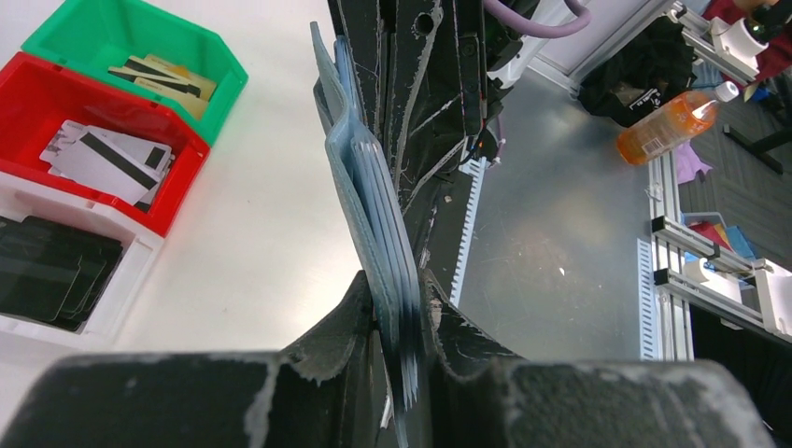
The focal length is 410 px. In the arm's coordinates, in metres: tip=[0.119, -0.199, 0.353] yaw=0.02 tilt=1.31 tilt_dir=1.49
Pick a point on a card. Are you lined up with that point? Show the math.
Card: at (94, 162)
Going straight down, the gripper lands at: (286, 358)
Offset right in the image ≈ -0.219 m
Offset up in the image ≈ 0.186 m
Image right, in the arm's axes = (cos(yaw), sin(yaw)) = (cos(0.02), sin(0.02)) = (1.000, 0.020)
Image up, in the arm's axes = (-sin(yaw), cos(yaw)) = (-0.020, 1.000)
Move = offset right × image right + offset up × image up = -0.219 × (1.000, 0.020) + 0.186 × (-0.020, 1.000) = (-0.223, 0.182) m
New position = tip + move = (0.119, -0.199) + (-0.223, 0.182) = (-0.104, -0.017) m
Distance to move = √((-0.223)² + 0.182²) = 0.288 m
Lined up (within 0.02 m)? 0.288 ≥ 0.02, so no
